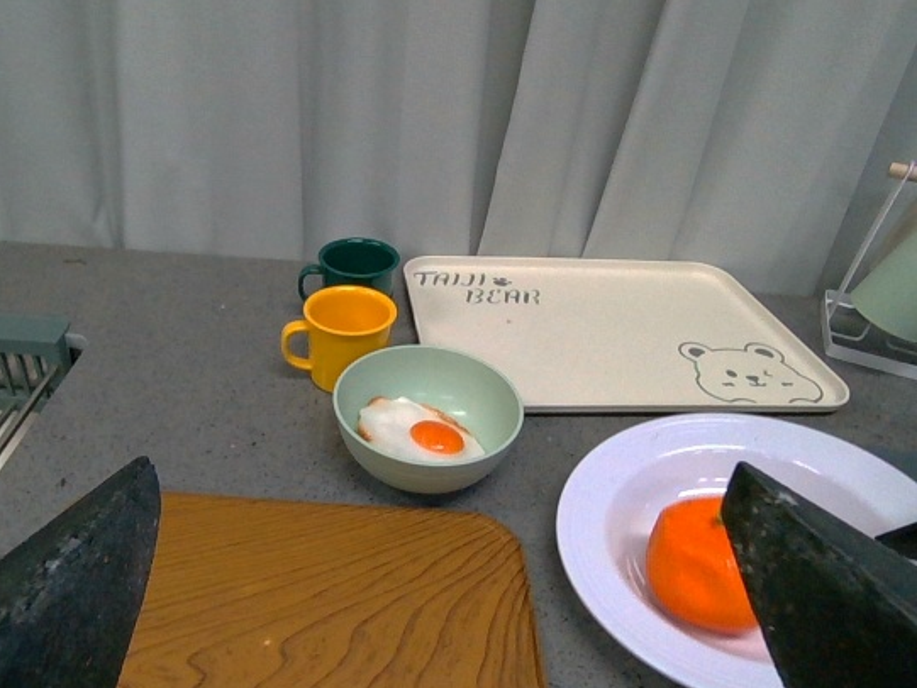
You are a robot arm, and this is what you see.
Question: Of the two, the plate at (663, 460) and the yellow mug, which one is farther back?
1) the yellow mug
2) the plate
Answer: 1

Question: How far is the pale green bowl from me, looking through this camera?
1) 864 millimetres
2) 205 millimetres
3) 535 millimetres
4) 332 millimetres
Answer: 3

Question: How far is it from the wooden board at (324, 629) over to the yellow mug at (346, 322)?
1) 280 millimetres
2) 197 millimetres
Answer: 1

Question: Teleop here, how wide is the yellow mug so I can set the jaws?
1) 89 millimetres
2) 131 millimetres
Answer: 1

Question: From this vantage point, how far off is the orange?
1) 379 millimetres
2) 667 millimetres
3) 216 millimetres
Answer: 1

